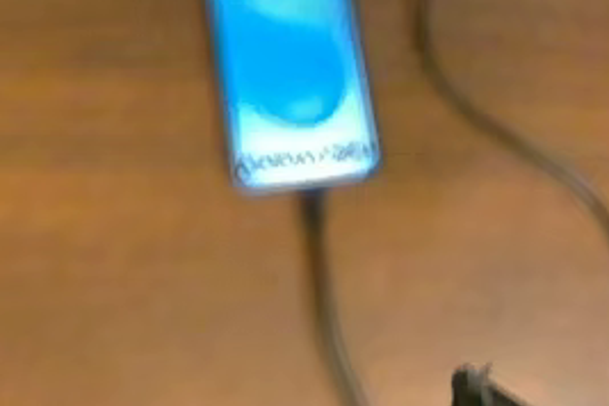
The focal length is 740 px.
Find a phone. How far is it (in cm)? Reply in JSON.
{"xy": [283, 21], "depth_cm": 37.9}
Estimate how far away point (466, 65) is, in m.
0.411
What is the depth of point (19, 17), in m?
0.354
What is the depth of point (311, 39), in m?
0.381
